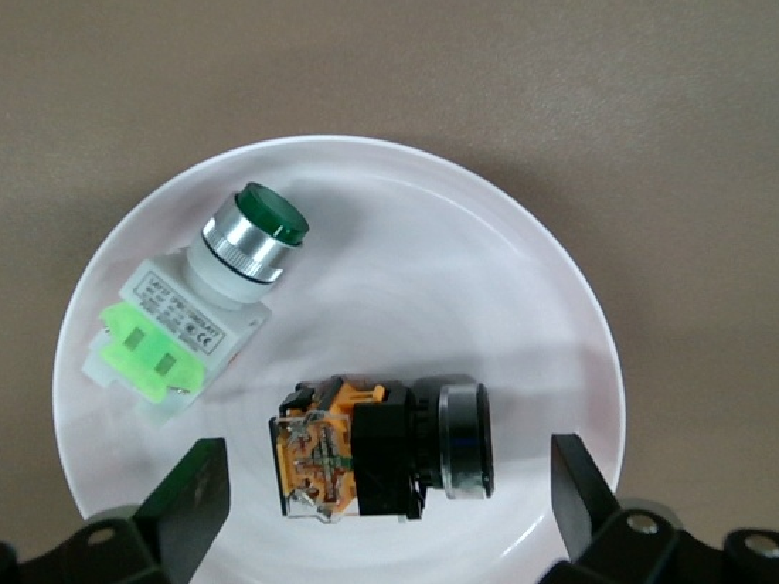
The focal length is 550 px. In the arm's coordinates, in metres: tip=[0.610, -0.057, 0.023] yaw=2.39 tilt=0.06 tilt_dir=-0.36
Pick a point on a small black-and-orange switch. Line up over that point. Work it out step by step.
Small black-and-orange switch: pixel (383, 448)
Going straight down, the gripper lands at: (389, 445)
Error right in the image ≈ -0.002 m
Error up in the image ≈ -0.001 m
Image right, in the arm's axes = (cos(yaw), sin(yaw)) = (cos(2.39), sin(2.39)) = (-0.731, 0.683)
Image up, in the arm's axes = (-sin(yaw), cos(yaw)) = (-0.683, -0.731)
Move = error right × image right + error up × image up = -0.002 × (-0.731, 0.683) + (-0.001) × (-0.683, -0.731) = (0.002, -0.001) m
Goal = tip + move = (0.610, -0.057) + (0.002, -0.001) = (0.612, -0.058) m
Length of the move = √(0.002² + (-0.001)²) = 0.002 m
Lined up already (within 0.02 m)? 0.002 < 0.02, so yes
